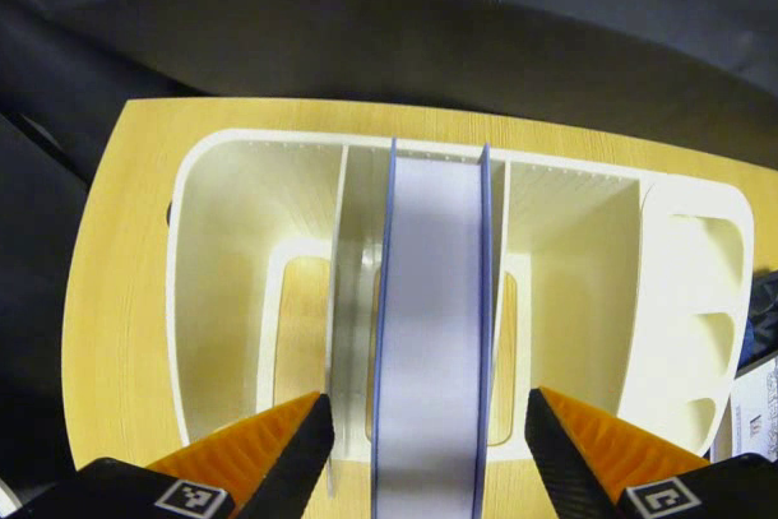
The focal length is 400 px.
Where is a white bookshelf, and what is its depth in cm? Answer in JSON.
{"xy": [212, 186], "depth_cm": 18.6}
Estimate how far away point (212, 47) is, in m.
0.29
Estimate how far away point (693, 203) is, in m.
0.20
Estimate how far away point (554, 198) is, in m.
0.23
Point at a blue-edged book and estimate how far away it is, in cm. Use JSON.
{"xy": [431, 352], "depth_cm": 10.6}
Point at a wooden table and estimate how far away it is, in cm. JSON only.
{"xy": [117, 276], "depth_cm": 30.0}
